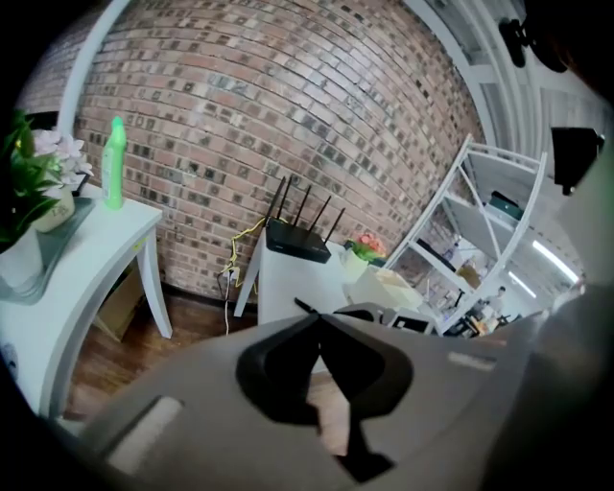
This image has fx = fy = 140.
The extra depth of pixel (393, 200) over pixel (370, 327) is 69.7 centimetres.
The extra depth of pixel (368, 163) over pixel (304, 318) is 52.8 centimetres.
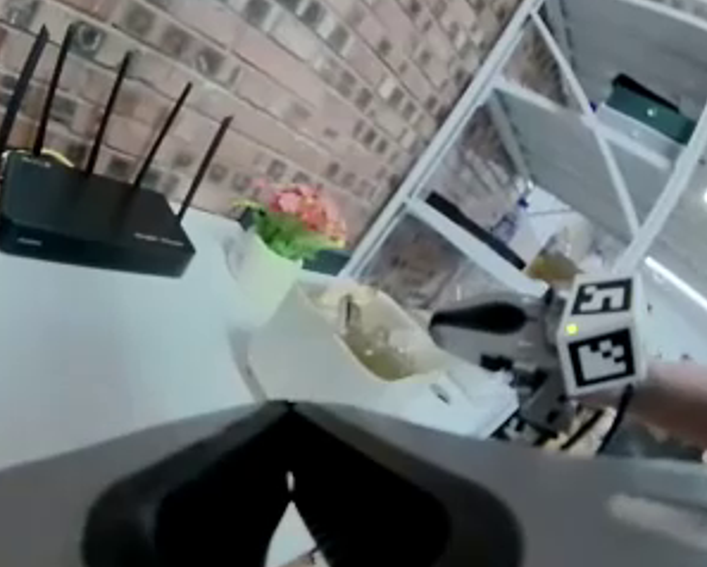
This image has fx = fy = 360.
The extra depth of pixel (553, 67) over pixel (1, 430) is 107.4 centimetres.
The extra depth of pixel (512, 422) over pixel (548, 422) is 215.5 centimetres.
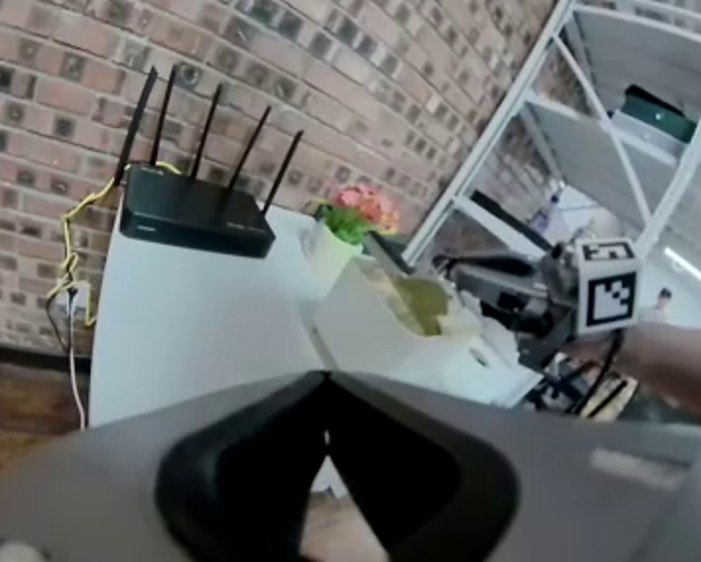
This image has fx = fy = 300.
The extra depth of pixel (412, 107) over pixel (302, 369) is 35.7 centimetres.
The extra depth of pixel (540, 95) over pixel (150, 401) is 72.2 centimetres.
